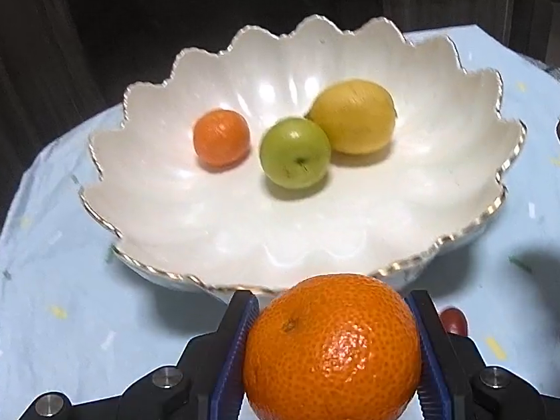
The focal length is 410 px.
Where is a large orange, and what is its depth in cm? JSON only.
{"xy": [332, 355], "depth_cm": 8.3}
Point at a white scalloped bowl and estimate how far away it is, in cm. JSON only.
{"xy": [187, 225], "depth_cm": 26.4}
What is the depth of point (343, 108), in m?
0.276
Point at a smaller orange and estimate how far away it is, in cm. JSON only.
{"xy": [221, 132], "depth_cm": 29.4}
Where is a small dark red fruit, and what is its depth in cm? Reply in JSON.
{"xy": [455, 313], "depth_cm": 20.2}
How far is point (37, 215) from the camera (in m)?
0.292
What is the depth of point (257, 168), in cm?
30.7
